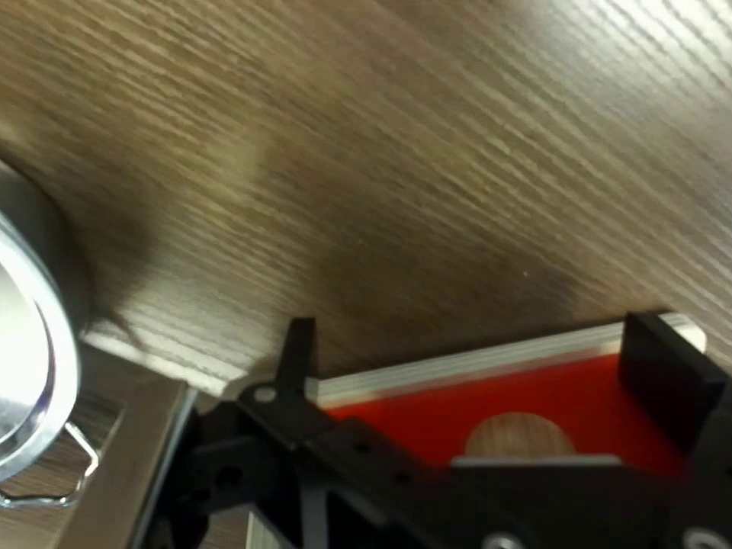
(1) What's the camera's distance to point (x=367, y=316) in cm? Digits only.
Solution: 17.4
(2) How much farther away does point (x=380, y=27) sit than point (x=362, y=517) in cm? Digits only.
Solution: 5.5
(3) What's the range from the camera to point (x=215, y=65) in cm? Digits only.
Solution: 14.0
(4) Based on this photo, what's the distance between point (x=367, y=316) and point (x=380, y=27) in cm? Digits only.
Solution: 8.2
(5) Is point (x=555, y=141) nearer the camera than point (x=346, y=458), or is it the reverse?
Solution: point (x=346, y=458)
